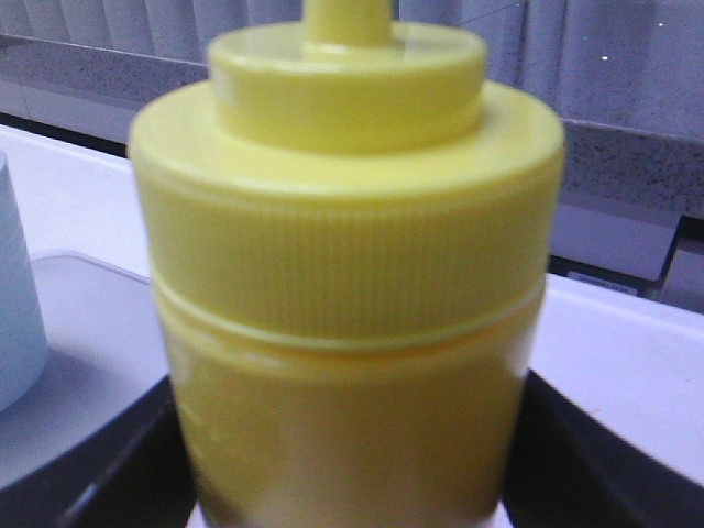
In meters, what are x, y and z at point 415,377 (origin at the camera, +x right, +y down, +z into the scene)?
(0.008, 0.015, 0.066)

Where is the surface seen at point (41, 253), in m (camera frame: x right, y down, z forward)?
(-0.202, 0.001, 0.358)

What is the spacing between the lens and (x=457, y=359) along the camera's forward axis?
6.8 cm

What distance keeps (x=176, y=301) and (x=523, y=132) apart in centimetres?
5.0

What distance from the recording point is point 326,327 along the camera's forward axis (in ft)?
0.202

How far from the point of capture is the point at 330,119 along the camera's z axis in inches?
2.42

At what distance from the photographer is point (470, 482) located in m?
0.084

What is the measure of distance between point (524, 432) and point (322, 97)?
6.8 cm

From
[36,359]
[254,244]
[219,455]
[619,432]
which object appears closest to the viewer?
[254,244]

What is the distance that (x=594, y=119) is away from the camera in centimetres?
28.5

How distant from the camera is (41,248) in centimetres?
36.3

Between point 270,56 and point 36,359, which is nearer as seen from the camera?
point 270,56

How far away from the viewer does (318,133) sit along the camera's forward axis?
6.2 cm

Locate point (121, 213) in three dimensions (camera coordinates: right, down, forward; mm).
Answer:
(-168, -28, 402)

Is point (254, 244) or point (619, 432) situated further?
point (619, 432)

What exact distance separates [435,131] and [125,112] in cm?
46.2

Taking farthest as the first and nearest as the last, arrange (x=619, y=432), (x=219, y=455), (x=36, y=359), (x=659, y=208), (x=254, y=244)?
(x=659, y=208), (x=619, y=432), (x=36, y=359), (x=219, y=455), (x=254, y=244)

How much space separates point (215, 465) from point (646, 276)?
0.302 metres

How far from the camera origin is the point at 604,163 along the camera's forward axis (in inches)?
11.13

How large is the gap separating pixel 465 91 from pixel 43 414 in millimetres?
193

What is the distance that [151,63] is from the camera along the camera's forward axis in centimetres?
41.8

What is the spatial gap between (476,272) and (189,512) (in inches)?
2.82

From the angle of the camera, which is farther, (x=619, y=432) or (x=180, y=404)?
(x=619, y=432)
